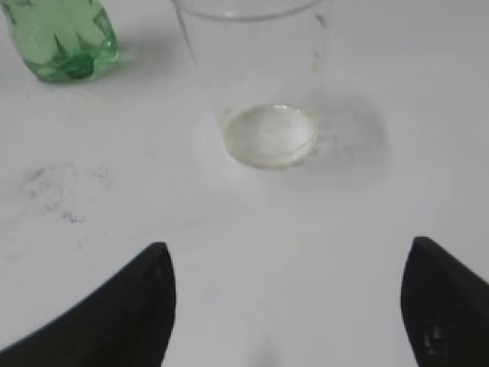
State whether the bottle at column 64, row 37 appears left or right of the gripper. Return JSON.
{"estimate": "left"}
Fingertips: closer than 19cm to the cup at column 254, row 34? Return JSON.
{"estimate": true}
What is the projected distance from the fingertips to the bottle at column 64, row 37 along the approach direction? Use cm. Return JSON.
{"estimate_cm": 19.0}
